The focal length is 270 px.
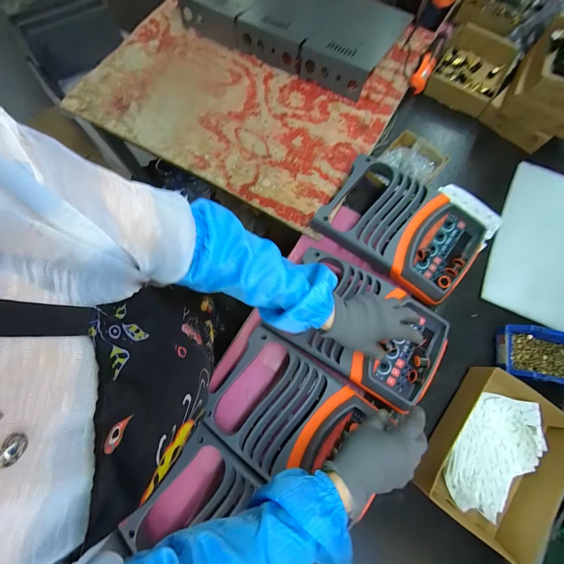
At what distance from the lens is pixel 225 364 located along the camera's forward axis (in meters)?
0.539

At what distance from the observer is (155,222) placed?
0.246 m

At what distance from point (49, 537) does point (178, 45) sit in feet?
3.671

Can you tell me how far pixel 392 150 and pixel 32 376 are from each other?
0.813m

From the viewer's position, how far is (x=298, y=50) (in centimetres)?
77.9

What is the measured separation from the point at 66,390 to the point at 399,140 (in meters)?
0.828

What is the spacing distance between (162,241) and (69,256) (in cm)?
7.7

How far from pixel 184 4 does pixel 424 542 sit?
143.8 cm

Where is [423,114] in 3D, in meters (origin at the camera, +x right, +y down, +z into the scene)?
(0.416, -0.495, 0.803)

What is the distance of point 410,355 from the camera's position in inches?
19.80

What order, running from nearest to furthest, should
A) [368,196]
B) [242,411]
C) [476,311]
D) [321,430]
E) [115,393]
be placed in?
[115,393], [321,430], [242,411], [476,311], [368,196]

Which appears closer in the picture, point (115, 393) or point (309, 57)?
point (115, 393)

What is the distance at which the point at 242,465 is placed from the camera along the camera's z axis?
0.452 meters

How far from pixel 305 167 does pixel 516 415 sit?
2.253ft

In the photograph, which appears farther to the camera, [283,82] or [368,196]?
[283,82]

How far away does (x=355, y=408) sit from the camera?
1.516ft

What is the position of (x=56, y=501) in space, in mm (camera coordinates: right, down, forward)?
(-137, 134, 166)

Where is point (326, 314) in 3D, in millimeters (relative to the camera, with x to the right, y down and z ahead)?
(63, 46, 384)

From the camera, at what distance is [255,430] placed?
0.466m

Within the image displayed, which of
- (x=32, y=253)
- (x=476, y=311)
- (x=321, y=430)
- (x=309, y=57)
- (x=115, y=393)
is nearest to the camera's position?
(x=32, y=253)

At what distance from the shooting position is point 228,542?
26.7cm

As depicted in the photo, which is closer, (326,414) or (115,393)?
(115,393)

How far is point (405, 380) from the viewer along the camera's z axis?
0.488m
